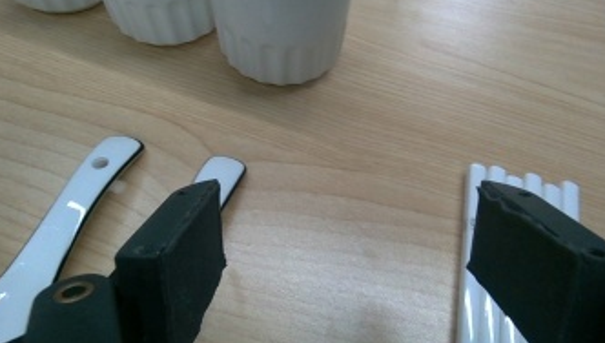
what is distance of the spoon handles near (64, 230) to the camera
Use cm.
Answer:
I'd estimate 14.2 centimeters.
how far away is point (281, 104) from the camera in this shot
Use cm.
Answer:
It's about 19.1 centimeters away.
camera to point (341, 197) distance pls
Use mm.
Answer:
Close to 167 millimeters.
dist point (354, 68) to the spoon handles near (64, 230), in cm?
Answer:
About 14.9 centimeters, straight-line.
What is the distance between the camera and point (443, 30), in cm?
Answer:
22.5 centimeters.
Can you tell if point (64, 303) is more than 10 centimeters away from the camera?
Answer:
no
